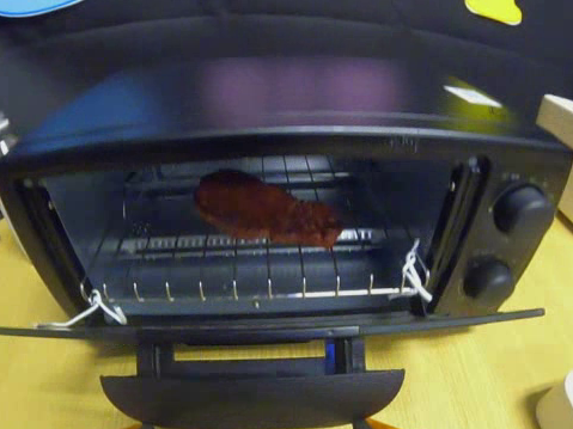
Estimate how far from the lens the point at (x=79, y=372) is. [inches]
Around 9.7 in.

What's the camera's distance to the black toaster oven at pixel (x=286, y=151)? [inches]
Somewhere near 7.0 in.

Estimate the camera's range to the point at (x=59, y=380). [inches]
Around 9.4 in.

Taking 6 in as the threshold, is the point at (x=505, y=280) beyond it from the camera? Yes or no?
yes

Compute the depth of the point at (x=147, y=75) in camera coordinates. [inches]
11.8 in, roughly.

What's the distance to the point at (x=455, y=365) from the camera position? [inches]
The point at (x=455, y=365) sits about 10.2 in away.

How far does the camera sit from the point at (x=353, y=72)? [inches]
Roughly 11.5 in.

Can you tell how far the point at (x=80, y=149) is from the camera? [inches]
The point at (x=80, y=149) sits about 6.7 in away.

